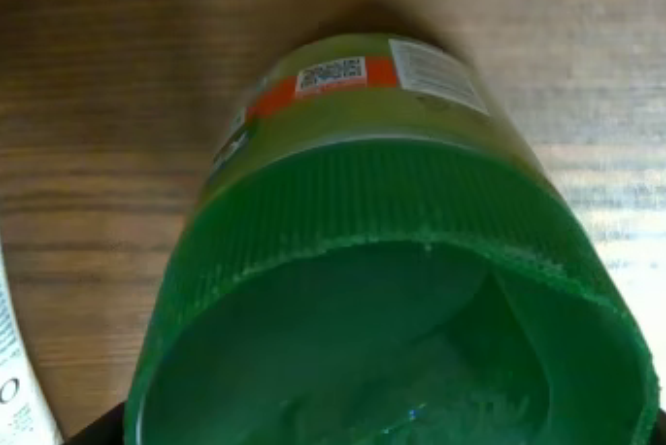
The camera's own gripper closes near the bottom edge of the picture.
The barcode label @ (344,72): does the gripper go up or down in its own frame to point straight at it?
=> Up
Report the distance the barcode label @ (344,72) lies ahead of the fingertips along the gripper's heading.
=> Approximately 3.6 centimetres
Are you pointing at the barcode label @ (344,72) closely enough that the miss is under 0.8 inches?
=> Nope
